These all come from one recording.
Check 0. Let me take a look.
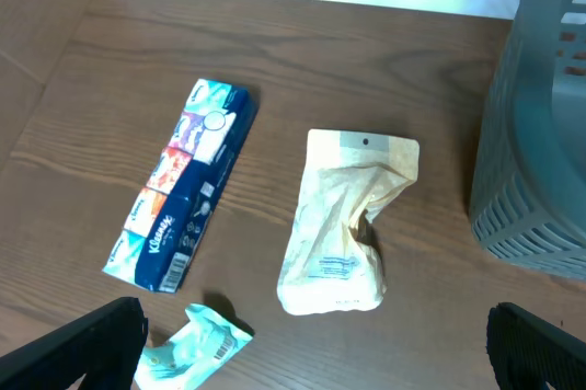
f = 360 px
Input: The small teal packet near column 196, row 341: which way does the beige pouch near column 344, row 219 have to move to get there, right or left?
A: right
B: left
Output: B
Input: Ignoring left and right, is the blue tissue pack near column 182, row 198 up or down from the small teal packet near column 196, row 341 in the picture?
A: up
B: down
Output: A
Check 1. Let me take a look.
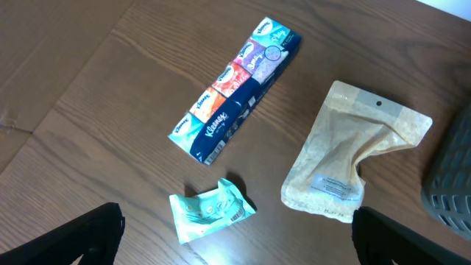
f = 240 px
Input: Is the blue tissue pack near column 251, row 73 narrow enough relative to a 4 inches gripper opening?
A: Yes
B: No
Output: A
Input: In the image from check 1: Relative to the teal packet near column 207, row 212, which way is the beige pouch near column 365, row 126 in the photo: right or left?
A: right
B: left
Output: A
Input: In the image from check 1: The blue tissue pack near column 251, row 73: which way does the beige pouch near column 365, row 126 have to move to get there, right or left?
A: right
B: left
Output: B
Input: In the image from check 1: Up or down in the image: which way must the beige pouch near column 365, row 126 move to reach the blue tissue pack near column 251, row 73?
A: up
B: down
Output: A
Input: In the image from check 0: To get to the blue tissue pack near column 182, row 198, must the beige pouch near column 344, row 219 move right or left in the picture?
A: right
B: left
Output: B
